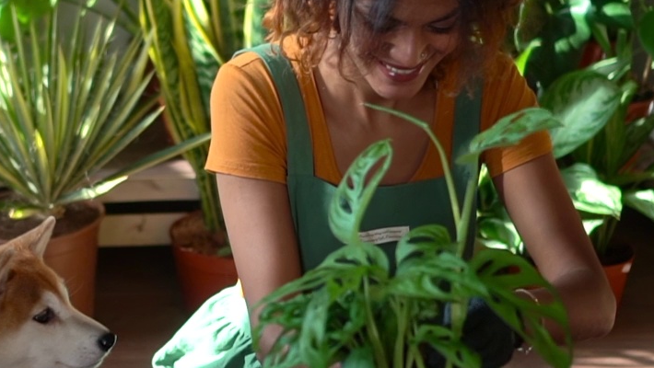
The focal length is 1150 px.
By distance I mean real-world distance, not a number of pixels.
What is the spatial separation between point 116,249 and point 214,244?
1.74ft

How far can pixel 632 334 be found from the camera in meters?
2.73

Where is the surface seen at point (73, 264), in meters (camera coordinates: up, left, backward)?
(-0.18, 0.56, -2.52)

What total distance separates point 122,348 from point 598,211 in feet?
3.55

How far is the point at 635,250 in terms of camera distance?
312 centimetres

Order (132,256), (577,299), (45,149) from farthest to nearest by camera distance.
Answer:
1. (132,256)
2. (45,149)
3. (577,299)

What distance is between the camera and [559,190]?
4.84 ft

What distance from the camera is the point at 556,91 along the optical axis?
8.05ft

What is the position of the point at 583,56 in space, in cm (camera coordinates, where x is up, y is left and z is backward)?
(33, -67, -310)

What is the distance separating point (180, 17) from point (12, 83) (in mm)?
387

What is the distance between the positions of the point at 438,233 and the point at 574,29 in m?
1.76

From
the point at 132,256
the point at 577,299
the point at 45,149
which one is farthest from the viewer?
the point at 132,256

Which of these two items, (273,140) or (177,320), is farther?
(177,320)

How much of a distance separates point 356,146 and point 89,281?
4.30ft

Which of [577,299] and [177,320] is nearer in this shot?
[577,299]

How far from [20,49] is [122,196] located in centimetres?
49

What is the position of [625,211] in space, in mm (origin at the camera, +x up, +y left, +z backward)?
(-79, -852, -3391)

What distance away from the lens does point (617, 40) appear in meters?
2.84

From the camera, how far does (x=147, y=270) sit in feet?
9.75

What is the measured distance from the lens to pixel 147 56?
103 inches

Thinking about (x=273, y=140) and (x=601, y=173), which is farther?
(x=601, y=173)

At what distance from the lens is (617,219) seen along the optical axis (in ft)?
8.61

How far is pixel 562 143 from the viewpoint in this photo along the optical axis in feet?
4.01
